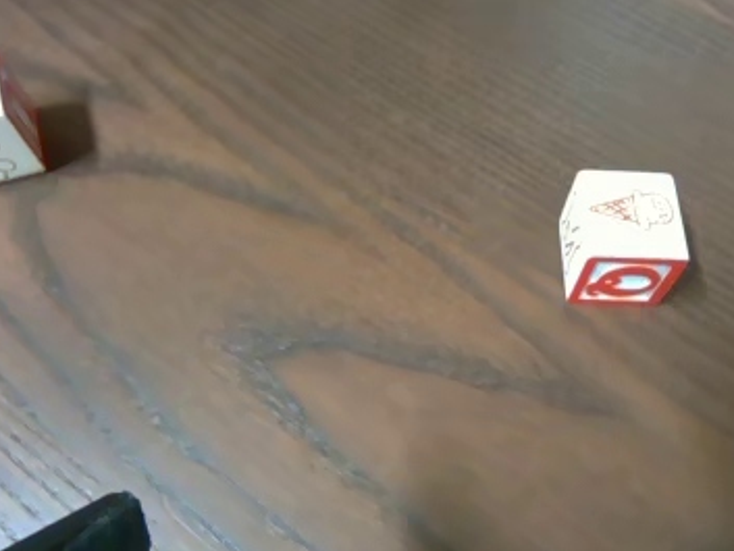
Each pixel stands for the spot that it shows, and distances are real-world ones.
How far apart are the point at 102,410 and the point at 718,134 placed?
22.5 centimetres

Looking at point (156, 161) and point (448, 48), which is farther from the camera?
point (448, 48)

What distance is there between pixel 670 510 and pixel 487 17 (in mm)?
196

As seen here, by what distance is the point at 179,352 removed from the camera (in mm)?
203

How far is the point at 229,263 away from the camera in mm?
217

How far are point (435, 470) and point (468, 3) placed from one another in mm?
189

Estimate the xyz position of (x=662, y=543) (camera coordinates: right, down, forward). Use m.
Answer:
(0.079, 0.072, 0.168)

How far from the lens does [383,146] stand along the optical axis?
238 millimetres

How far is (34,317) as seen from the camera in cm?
21.1

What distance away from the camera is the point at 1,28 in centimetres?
27.0

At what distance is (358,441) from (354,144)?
0.105m

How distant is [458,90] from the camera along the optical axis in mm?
250

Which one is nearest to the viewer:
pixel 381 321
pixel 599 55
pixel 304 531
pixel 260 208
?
pixel 304 531

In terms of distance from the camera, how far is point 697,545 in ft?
0.549

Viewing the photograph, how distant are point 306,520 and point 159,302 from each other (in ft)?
0.260

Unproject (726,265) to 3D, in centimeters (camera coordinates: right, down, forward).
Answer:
(11.9, -0.4, 20.9)

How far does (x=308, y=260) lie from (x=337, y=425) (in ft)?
0.177

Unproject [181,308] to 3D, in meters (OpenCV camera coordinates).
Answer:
(-0.054, 0.010, 0.210)

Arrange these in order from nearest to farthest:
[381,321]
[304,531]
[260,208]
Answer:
[304,531]
[381,321]
[260,208]

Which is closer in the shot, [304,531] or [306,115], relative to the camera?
[304,531]

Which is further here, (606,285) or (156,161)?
(156,161)

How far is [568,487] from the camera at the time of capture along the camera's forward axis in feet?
0.581

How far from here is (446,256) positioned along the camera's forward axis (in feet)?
0.704
